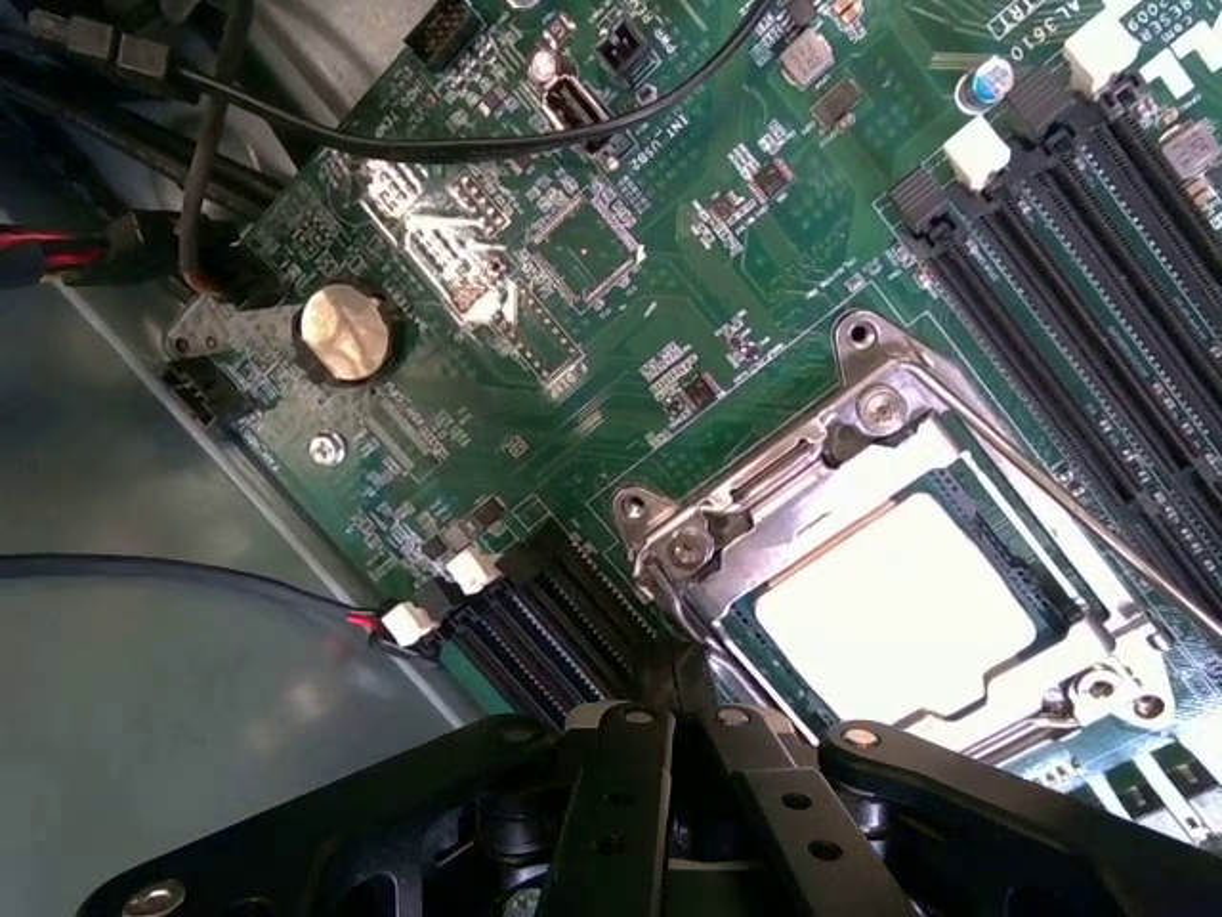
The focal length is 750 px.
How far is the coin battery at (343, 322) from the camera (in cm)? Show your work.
Actual span ≈ 2.1 cm
Endpoints: (317, 289), (382, 371)
Span in pixels = √((382 - 317)² + (371 - 289)²) = 105 px
Depth = focal length · actual span / span in pixels = 750 · 2.1 / 105 = 15.0 cm
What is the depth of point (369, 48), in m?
0.157
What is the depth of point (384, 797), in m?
0.088
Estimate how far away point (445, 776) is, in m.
0.093
